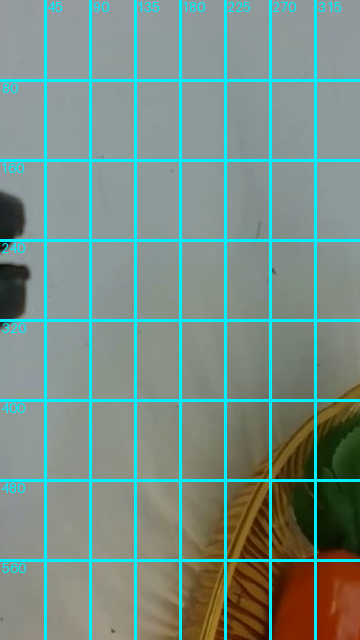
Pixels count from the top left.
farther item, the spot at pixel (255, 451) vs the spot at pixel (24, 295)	The spot at pixel (255, 451).
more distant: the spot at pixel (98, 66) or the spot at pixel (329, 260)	The spot at pixel (329, 260).
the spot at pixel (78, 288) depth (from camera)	291 millimetres.
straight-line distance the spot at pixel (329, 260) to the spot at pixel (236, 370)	69 millimetres.
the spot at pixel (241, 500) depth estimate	307 millimetres.
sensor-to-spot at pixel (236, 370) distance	342 millimetres.
